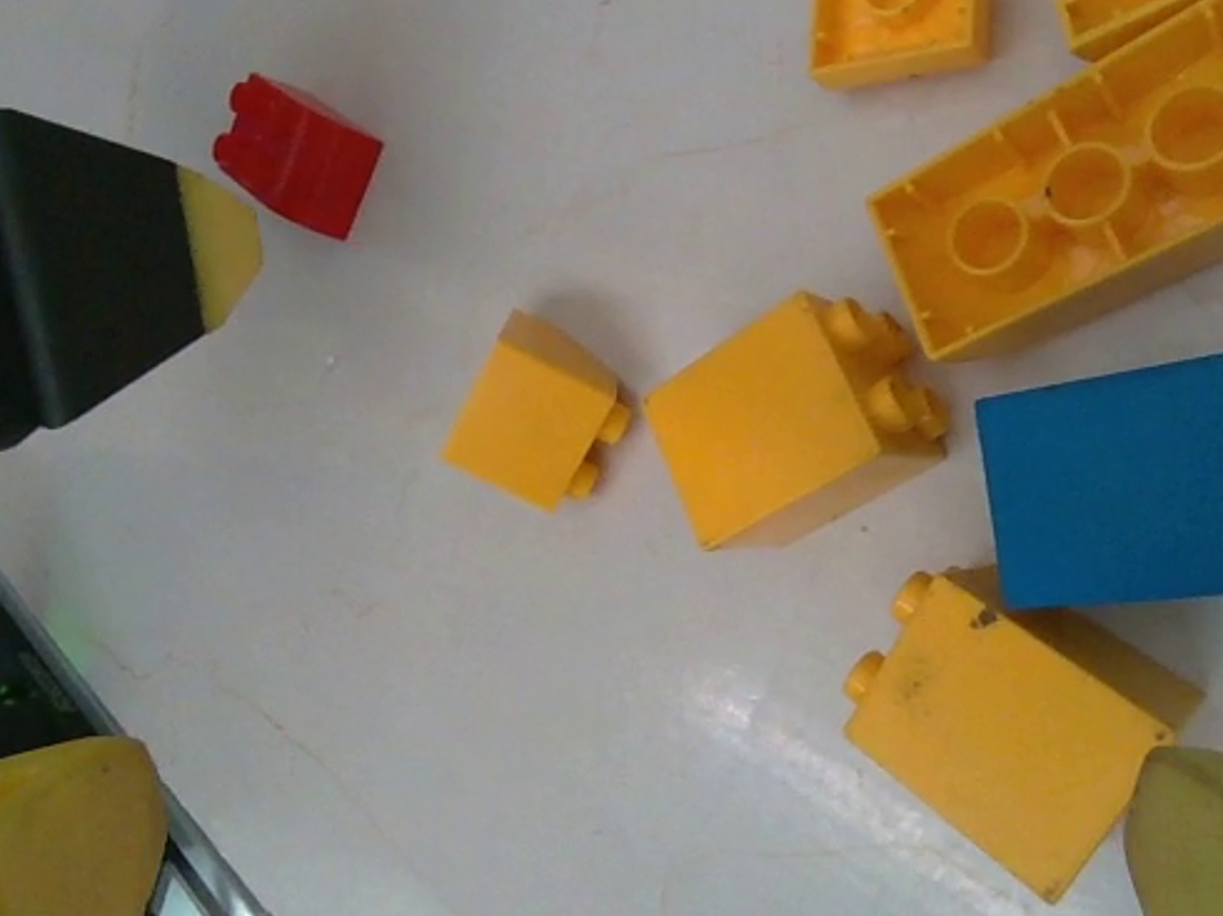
If columns are counted from the image's right edge, is the yellow brick near column 794, row 423's column number minus the blue lego near column 1144, row 485's negative or positive?
Positive.
Tap the blue lego near column 1144, row 485 on its left side, camera view. Does the blue lego near column 1144, row 485 end up farther or closer, relative to the yellow brick near column 794, row 423?
Farther.
